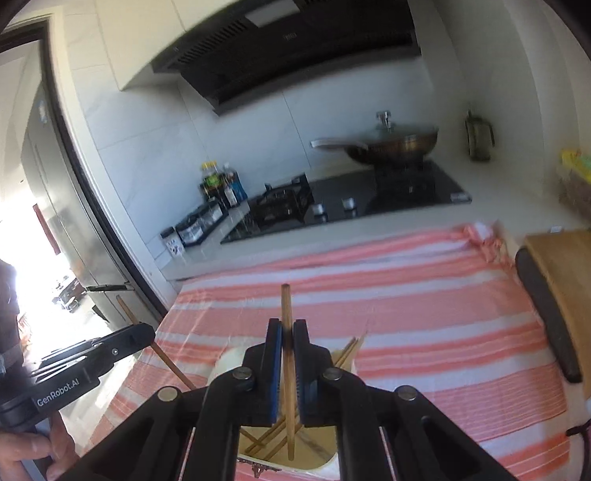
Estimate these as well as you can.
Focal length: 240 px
Along the camera's viewing axis, the surface at (354, 100) is 0.852 m out.
The surface at (251, 389) has a depth from the camera of 0.071 m.
The surface at (345, 224) is farther from the camera than the surface at (487, 280) by 0.256 m.
Looking through the camera, the surface at (277, 342) is about 0.097 m away.
The difference in camera distance, the surface at (223, 128) minus the surface at (119, 354), is 0.916 m.
The surface at (345, 224) and the surface at (251, 389) are 0.550 m apart.
The estimated distance from the surface at (487, 280) to the surface at (354, 100) is 0.824 m.
